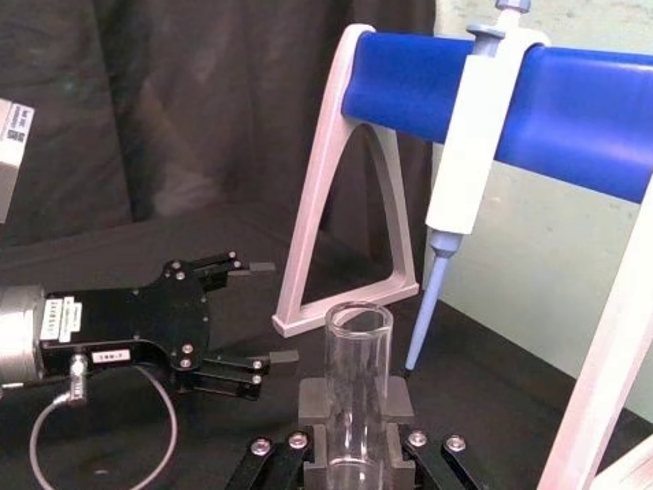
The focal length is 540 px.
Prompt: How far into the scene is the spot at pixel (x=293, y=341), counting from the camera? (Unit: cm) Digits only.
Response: 51.4

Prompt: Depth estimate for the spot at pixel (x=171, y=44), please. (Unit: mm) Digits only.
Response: 690

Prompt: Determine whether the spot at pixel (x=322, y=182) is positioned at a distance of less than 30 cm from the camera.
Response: no

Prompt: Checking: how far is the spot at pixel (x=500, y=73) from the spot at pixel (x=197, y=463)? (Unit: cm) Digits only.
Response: 32.3

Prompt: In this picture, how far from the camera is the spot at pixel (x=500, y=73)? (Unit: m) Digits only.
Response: 0.299

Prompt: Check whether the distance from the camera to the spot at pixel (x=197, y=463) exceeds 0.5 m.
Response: no

